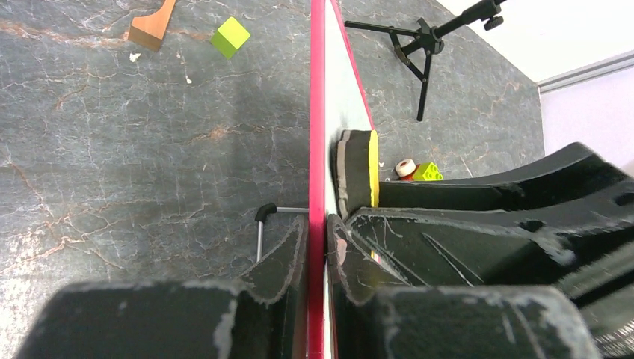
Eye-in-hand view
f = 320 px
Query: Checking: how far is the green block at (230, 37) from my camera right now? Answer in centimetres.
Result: 31.5 centimetres
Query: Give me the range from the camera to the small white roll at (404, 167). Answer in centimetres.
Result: 45.0 centimetres
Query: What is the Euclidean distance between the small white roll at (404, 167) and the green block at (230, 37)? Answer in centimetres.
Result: 27.3 centimetres
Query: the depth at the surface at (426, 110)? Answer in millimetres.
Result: 535 millimetres
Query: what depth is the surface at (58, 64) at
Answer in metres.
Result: 0.250 metres
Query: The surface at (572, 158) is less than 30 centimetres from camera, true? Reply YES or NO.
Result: YES
